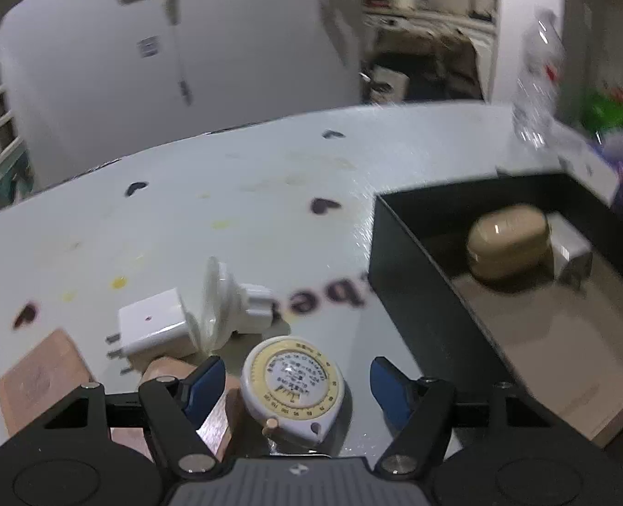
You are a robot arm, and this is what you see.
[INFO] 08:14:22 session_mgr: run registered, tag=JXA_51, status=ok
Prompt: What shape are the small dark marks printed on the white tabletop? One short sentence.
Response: They are heart-shaped.

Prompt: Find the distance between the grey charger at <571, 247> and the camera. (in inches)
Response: 8.4 in

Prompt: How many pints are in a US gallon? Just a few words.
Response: 8 pints

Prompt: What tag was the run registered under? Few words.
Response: Tag JXA_51

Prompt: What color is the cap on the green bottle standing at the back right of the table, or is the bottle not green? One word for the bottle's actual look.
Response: Clear

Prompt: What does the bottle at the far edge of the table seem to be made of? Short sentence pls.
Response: It seems to be made of clear plastic.

